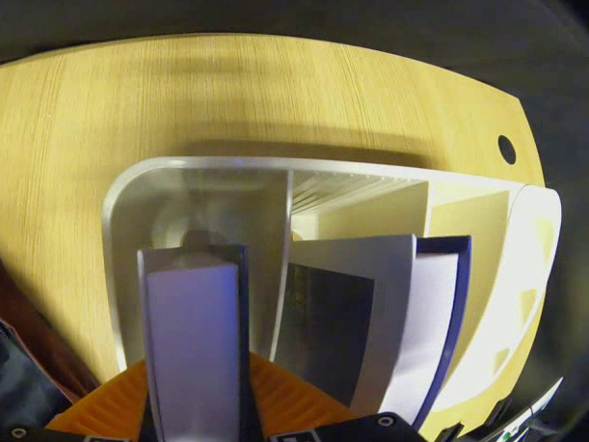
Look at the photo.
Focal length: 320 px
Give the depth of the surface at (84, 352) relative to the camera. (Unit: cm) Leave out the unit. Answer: 25.6
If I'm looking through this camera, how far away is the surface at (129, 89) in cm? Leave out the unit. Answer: 29.0
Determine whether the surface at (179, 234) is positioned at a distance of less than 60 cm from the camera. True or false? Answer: True
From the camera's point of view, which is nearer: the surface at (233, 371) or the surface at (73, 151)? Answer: surface at (233, 371)
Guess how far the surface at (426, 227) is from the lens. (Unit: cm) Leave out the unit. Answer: 16.8
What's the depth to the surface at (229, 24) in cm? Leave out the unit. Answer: 29.6
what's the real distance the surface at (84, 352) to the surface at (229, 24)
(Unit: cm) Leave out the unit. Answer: 46.2
